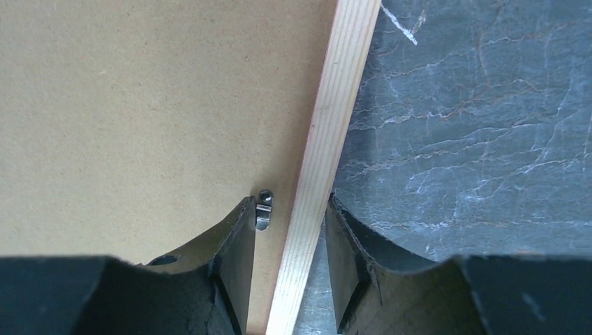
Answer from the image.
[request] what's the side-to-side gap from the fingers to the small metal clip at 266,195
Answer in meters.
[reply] left 0.013 metres
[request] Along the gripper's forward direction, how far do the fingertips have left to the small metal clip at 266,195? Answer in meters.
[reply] 0.005 metres
